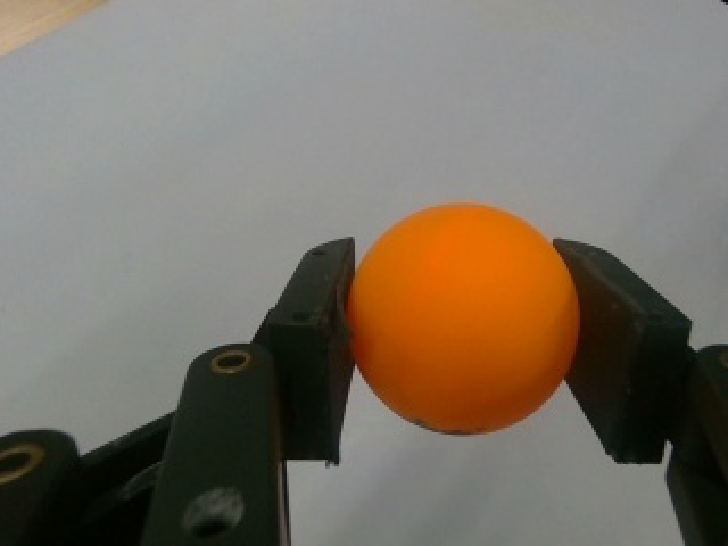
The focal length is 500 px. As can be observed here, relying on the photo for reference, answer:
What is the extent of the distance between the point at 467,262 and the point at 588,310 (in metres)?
0.025

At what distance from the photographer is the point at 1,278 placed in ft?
0.700

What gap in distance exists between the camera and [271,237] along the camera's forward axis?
0.753ft

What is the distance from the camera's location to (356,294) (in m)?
0.092

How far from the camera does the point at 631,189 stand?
257 millimetres

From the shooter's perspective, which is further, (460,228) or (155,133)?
(155,133)

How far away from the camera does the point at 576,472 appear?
192 millimetres

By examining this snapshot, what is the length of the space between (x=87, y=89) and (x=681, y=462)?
0.292m

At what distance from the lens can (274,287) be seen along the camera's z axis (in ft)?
0.717

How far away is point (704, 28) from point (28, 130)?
41.1cm

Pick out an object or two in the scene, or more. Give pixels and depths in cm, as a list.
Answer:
- orange ball [462, 317]: 7.9 cm

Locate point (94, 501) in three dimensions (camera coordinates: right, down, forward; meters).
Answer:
(-0.034, 0.029, 0.066)

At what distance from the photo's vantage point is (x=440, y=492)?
186 mm

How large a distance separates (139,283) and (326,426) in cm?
16.3

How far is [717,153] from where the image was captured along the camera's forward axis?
27.2 cm

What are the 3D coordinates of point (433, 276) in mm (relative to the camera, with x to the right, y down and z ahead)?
(12, 1, 83)

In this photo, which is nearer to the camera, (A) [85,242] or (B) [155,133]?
(A) [85,242]

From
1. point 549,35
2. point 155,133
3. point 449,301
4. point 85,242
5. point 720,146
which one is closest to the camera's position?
point 449,301
